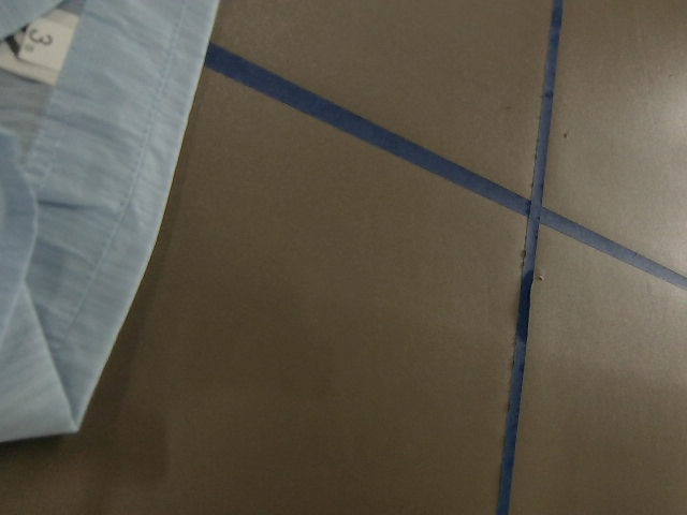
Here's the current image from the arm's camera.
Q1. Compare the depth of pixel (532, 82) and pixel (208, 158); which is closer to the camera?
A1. Pixel (208, 158) is closer to the camera.

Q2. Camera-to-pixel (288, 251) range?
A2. About 19.7 cm from the camera.

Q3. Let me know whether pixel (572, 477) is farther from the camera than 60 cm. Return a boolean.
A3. false

